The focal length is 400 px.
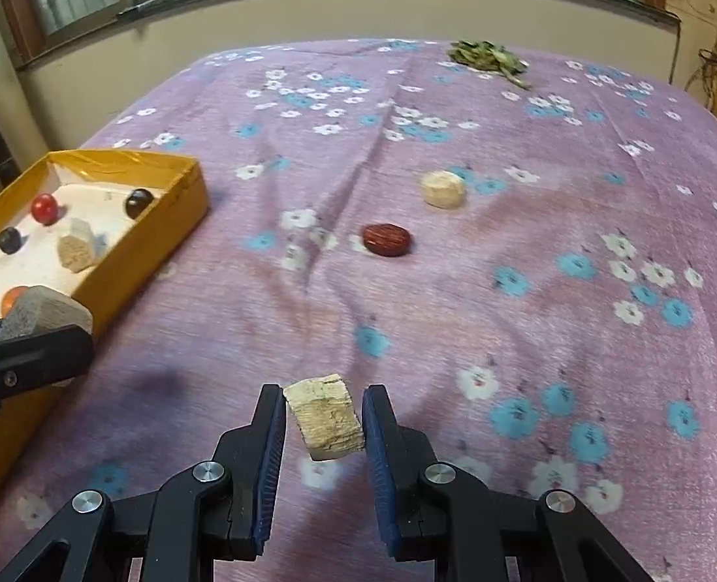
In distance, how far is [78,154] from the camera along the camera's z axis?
30.4 cm

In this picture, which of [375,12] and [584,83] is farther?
[375,12]

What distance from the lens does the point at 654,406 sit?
15.7 cm

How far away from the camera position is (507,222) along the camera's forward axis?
25.0 centimetres

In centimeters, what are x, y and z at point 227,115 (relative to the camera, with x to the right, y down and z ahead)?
(-14.5, -20.0, 40.7)

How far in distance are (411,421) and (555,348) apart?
8.4 centimetres

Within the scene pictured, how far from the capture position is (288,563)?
128 millimetres

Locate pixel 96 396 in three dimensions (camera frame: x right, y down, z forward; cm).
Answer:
(-14.2, 5.8, 18.0)

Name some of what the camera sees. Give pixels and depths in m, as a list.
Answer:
- red date (386, 239): 0.230 m
- tray (166, 223): 0.242 m
- flowered purple cloth (518, 314): 0.201 m
- pale fruit chunk (326, 425): 0.106 m

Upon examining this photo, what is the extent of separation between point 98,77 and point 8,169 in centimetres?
59.3

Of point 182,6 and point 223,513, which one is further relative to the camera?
point 182,6

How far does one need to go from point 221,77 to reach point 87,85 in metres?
1.399

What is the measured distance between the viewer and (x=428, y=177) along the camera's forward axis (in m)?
0.268

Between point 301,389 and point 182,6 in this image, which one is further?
point 182,6

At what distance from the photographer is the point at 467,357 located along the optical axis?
187 mm

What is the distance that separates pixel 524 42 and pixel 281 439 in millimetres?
1315

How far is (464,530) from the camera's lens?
62 mm

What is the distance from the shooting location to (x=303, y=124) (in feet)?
1.212
